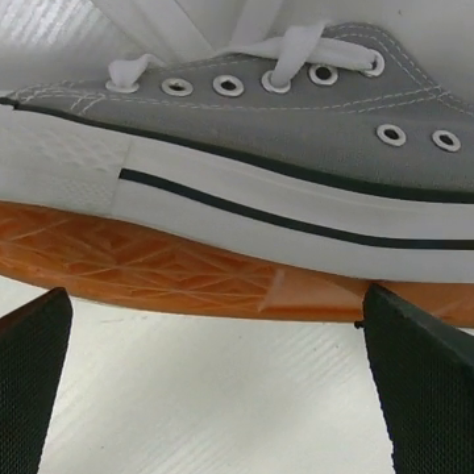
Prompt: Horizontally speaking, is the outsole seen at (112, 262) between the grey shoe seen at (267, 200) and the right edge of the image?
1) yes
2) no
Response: 2)

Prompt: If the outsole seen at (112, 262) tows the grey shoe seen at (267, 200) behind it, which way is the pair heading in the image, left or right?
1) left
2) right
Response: 1)

